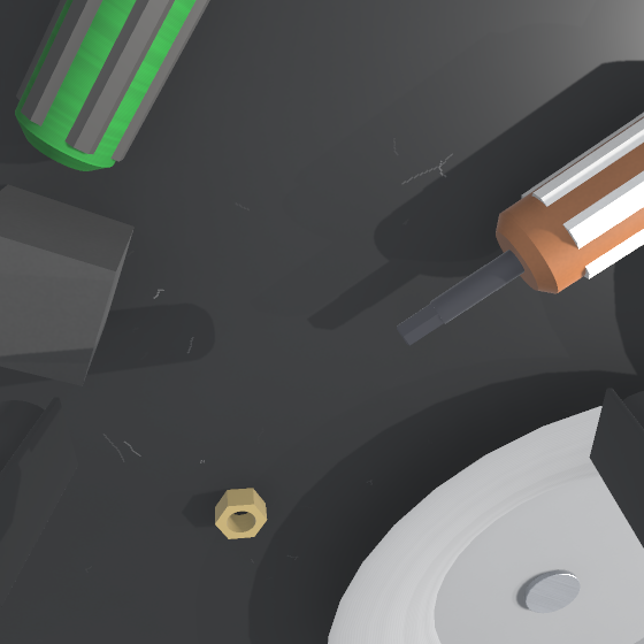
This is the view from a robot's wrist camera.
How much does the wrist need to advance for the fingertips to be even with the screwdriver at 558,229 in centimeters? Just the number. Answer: 3.5
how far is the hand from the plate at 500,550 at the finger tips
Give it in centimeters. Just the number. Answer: 12.1
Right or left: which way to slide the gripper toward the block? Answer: left
